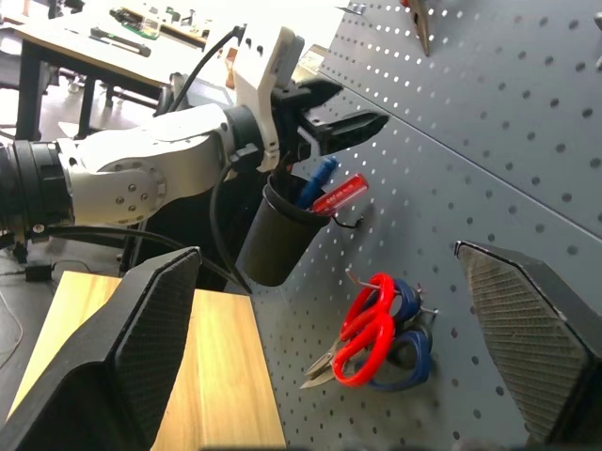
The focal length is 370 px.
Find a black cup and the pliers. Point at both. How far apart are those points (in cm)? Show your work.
Black cup: at (283, 230), depth ≈ 37.6 cm
Pliers: at (417, 19), depth ≈ 36.9 cm
Gap across the image ≈ 25.2 cm
Depth gap = 37.6 - 36.9 = 0.7 cm
Distance = √(gap across the image² + depth gap²) = √(25.2² + 0.7²) = 25.2 cm
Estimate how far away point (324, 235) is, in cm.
45.6
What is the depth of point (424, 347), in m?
0.25
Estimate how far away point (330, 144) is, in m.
0.30
